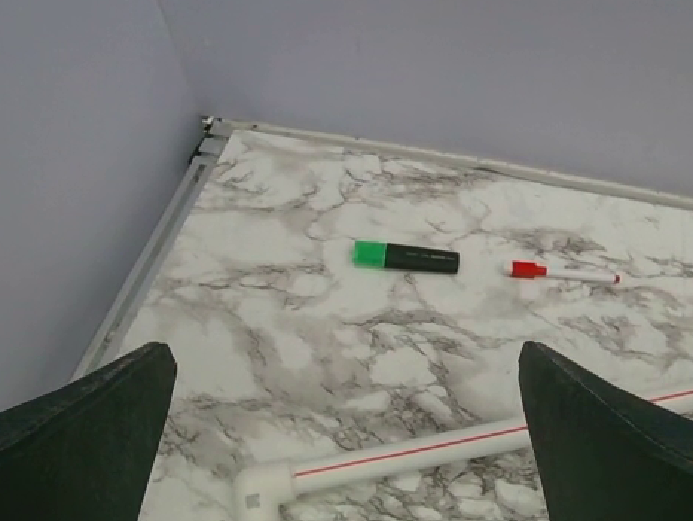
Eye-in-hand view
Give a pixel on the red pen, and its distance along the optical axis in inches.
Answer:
(564,273), 22 in
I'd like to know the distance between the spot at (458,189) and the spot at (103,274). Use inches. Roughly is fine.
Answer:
Looks like 15 in.
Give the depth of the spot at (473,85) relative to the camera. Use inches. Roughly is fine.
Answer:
23 in or so.
